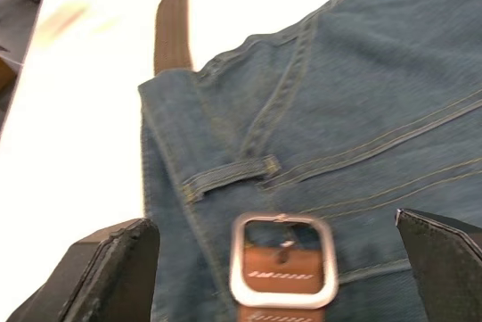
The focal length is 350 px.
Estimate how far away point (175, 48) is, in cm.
29.1
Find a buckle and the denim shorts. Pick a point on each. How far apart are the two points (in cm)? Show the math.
Buckle: at (249, 297), depth ≈ 12.0 cm
Denim shorts: at (393, 101), depth ≈ 19.1 cm
Gap across the image ≈ 11.7 cm
Depth gap = 19.1 - 12.0 = 7.1 cm
Distance = sqrt(gap across the image^2 + depth gap^2) = sqrt(11.7^2 + 7.1^2) = 13.7 cm
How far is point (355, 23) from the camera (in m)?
0.238
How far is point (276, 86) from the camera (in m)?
0.221
